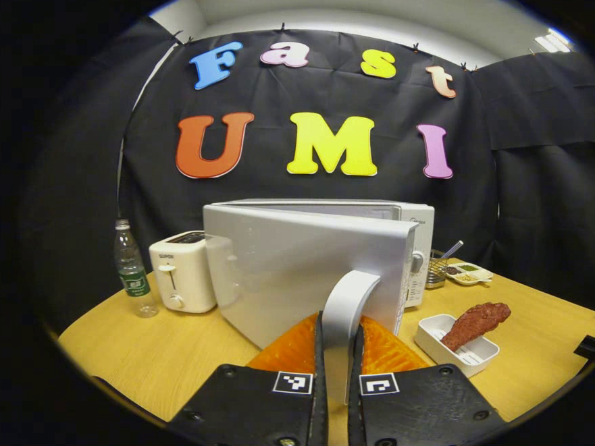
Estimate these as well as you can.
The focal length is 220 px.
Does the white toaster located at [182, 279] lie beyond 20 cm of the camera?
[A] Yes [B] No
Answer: [A]
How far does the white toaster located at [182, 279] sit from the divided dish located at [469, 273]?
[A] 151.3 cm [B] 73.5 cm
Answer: [B]
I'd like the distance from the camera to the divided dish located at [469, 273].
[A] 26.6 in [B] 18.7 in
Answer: [B]
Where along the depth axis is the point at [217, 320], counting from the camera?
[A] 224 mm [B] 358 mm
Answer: [B]
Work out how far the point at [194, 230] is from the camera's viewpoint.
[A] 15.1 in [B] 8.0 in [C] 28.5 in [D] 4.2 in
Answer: [C]
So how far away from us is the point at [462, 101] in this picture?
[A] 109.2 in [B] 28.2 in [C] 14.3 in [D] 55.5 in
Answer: [B]
